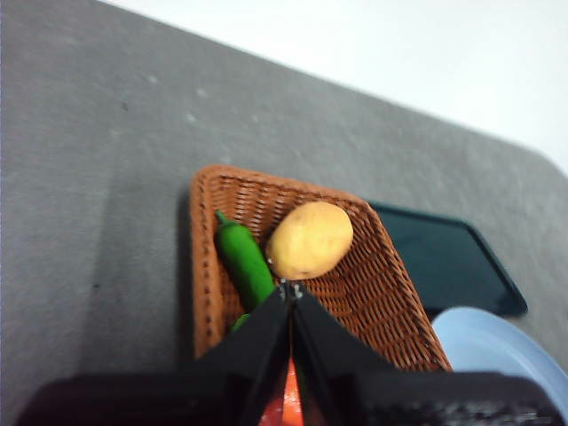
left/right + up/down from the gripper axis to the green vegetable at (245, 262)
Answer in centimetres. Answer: 3.7 to the left, then 7.9 down
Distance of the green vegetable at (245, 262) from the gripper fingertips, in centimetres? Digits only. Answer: 19.6
